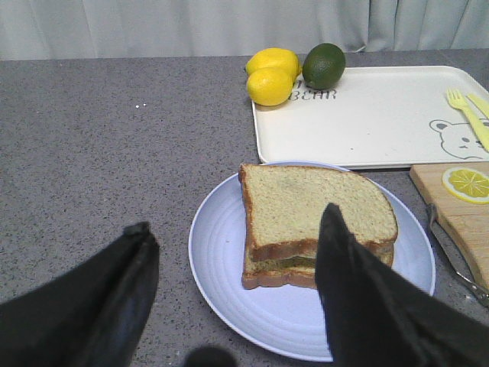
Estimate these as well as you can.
The width across the green fruit at (325, 63) works out to 6.4 centimetres.
The actual distance between the tray at (386, 118) and the green fruit at (325, 63) is close to 12.7 centimetres.
